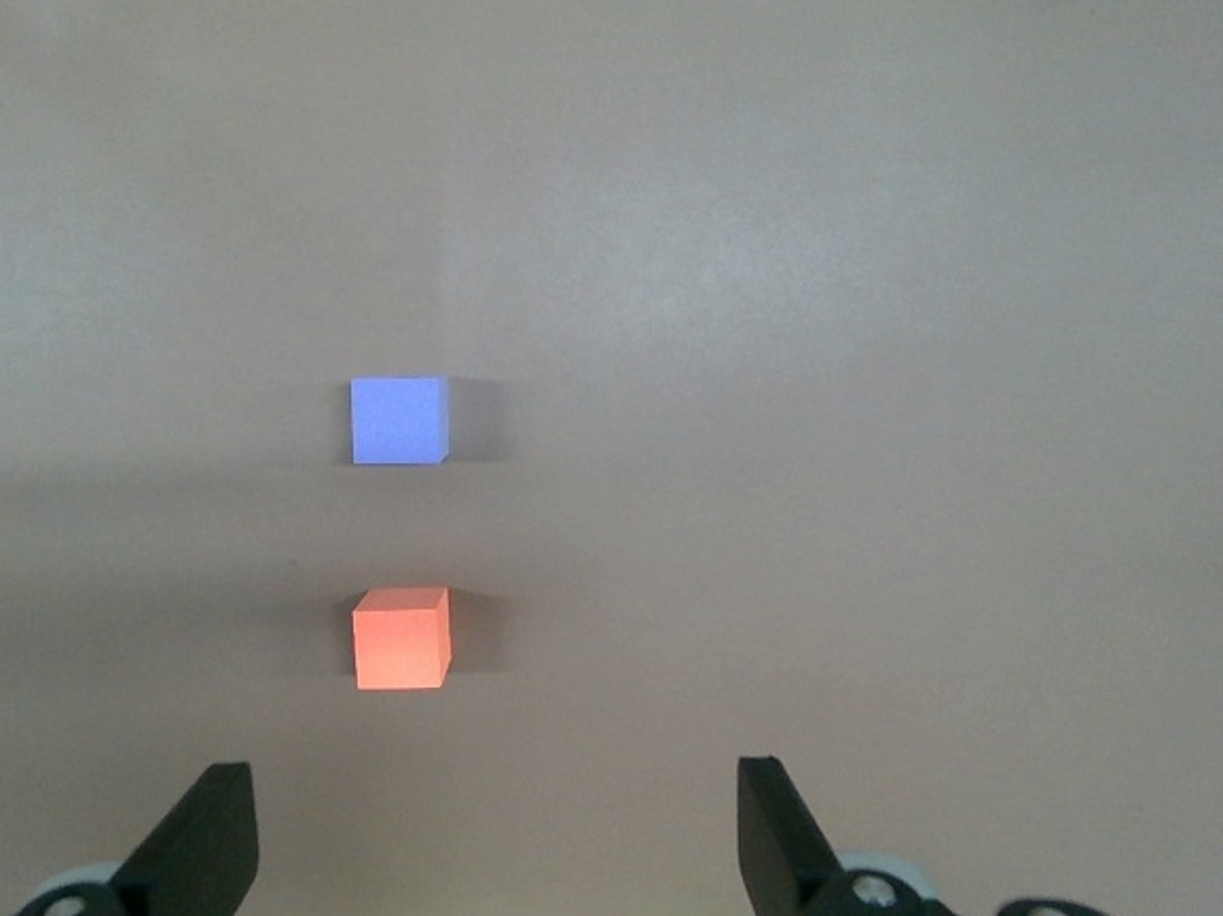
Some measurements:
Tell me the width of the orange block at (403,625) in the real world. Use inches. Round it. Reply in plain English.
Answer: Approximately 3 in.
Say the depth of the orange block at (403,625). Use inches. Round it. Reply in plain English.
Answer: Estimated at 23 in.
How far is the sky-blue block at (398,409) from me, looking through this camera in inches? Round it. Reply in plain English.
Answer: 22 in, roughly.
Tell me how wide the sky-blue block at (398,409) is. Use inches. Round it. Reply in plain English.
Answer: Looks like 3 in.
